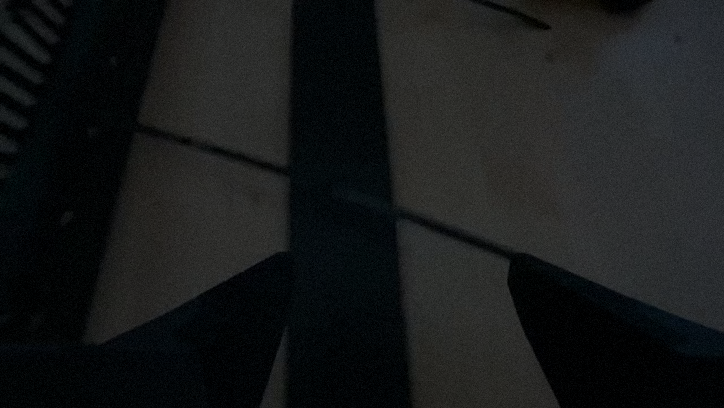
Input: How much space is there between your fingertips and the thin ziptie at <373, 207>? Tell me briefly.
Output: It's 7.1 centimetres.
